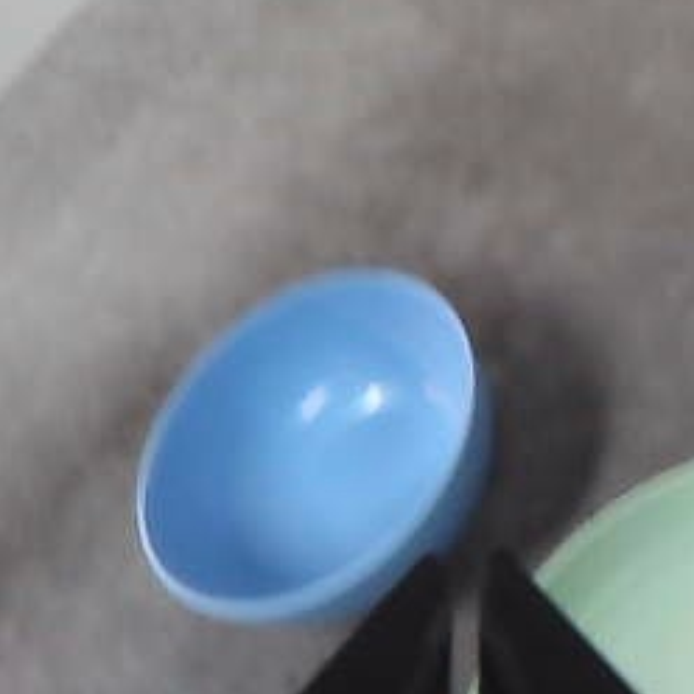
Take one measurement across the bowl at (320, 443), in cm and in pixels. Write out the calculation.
Real size ~ 13.1 cm
Edges: (157, 576), (467, 336)
Apparent size = sqrt((467 - 157)**2 + (576 - 336)**2) = 392 px
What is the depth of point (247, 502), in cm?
47.3
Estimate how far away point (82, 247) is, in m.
0.659
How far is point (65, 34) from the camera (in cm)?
80.9
